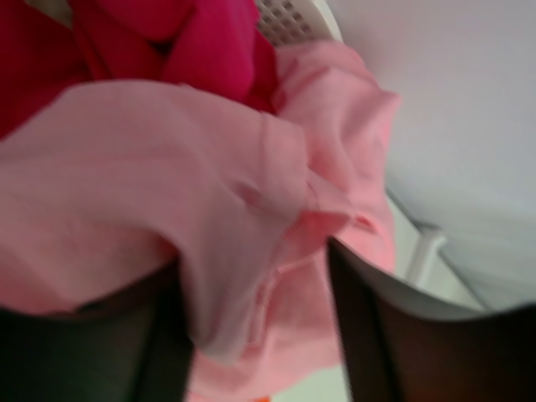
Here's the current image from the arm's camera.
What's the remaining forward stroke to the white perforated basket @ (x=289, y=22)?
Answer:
19.7 centimetres
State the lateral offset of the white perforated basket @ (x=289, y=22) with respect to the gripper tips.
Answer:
right by 1.7 centimetres
